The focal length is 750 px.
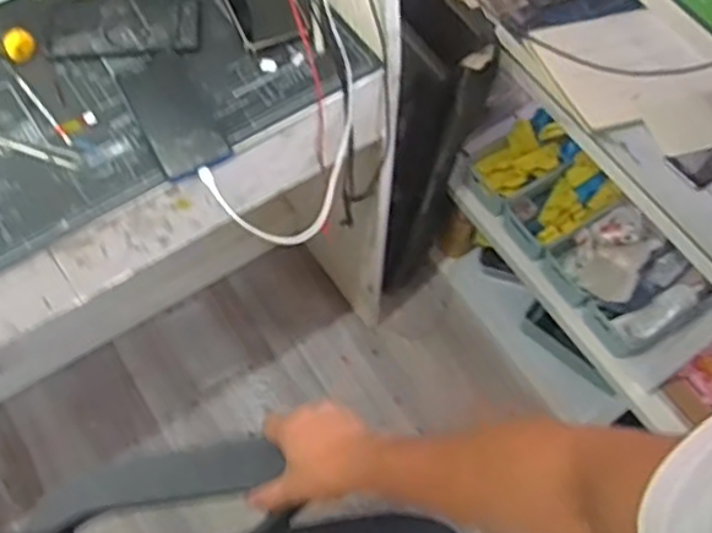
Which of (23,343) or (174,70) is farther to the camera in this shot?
(23,343)

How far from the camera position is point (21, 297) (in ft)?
2.536

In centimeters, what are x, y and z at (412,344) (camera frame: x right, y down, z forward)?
(11.1, 15.4, 148.5)

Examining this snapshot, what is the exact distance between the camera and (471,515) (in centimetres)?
55.1

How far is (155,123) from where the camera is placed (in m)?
0.799

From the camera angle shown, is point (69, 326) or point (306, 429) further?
point (69, 326)

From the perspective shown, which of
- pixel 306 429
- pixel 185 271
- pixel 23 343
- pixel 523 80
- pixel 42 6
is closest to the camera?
pixel 306 429

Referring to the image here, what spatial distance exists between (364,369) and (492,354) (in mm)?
252

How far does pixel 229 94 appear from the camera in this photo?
2.697 feet

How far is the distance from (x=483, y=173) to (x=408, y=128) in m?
0.191

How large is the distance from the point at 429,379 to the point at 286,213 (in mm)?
437

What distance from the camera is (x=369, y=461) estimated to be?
649mm

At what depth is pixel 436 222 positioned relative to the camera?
4.853 feet

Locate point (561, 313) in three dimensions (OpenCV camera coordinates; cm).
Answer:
(33.1, 7.5, 121.6)

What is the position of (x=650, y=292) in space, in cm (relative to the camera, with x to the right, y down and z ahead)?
(44.8, 3.9, 115.1)

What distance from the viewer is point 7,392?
4.543 feet

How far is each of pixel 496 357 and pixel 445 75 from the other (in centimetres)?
64.9

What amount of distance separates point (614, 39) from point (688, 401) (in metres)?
0.542

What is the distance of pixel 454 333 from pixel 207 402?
497 millimetres

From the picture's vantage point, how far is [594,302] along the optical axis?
1.141m

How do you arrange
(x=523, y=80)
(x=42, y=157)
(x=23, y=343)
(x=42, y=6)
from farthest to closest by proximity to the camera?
(x=23, y=343), (x=523, y=80), (x=42, y=6), (x=42, y=157)

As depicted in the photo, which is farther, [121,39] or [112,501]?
[121,39]

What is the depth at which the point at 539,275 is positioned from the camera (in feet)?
4.016
